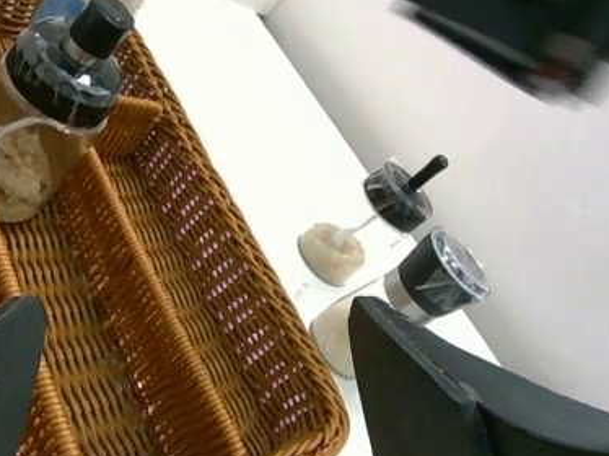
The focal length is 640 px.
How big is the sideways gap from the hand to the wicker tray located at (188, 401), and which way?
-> left by 0.9 cm
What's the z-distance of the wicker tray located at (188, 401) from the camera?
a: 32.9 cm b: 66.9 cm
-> a
